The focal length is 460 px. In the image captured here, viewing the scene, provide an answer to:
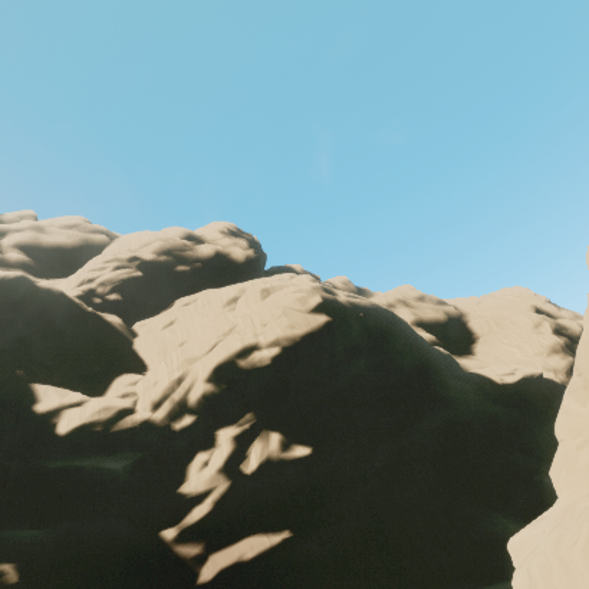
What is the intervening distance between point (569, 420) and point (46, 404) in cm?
3951

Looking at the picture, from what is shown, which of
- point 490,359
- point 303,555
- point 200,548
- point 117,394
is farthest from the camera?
point 490,359

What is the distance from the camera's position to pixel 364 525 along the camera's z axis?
40.9 meters

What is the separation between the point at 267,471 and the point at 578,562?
89.7 feet

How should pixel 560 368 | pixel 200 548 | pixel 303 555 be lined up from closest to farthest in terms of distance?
pixel 200 548 < pixel 303 555 < pixel 560 368

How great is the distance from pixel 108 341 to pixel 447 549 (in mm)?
39303

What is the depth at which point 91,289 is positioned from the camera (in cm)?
5955

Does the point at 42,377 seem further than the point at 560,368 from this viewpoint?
No

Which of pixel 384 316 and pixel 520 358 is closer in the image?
pixel 384 316

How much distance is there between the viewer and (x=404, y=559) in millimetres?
39301

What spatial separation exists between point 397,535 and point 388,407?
11.5m

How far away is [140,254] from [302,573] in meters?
46.0

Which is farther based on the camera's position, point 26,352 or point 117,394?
point 26,352

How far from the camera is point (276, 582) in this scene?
36.7 m

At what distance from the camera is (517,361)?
74.6m

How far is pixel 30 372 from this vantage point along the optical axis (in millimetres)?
46666

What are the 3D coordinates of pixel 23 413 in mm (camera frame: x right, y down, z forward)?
(-22551, 9535, 40435)

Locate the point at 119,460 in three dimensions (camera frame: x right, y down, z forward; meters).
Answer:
(-14.97, 13.88, 42.03)

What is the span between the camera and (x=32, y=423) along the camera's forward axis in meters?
40.4

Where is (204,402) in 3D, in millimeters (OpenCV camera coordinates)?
(-8036, 9401, 43089)

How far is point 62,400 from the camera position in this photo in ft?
139

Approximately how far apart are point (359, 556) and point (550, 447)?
33522 mm

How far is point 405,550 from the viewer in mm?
39781
